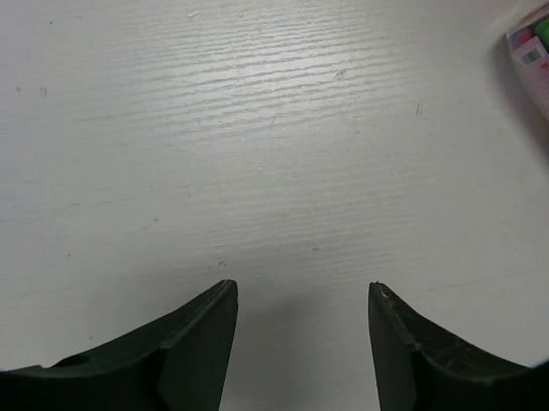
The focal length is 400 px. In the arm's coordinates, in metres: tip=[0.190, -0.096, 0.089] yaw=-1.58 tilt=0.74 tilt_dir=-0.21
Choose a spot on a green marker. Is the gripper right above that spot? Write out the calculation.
Green marker: pixel (548, 30)
Spot straight below the gripper: (282, 251)
Gap right in the image: about 0.125 m
Gap up in the image: about 0.112 m
Image right, in the arm's axes = (cos(yaw), sin(yaw)) = (cos(-1.58), sin(-1.58)) = (-0.009, -1.000)
Image up, in the arm's axes = (-sin(yaw), cos(yaw)) = (1.000, -0.009)
Move = gap right * image right + gap up * image up = 0.125 * (-0.009, -1.000) + 0.112 * (1.000, -0.009) = (0.111, -0.126) m
Goal = tip + move = (0.190, -0.096) + (0.111, -0.126) = (0.301, -0.222) m
Length of the move = sqrt(0.111^2 + (-0.126)^2) = 0.168 m
Lined up (within 0.02 m)? 0.168 >= 0.02, so no
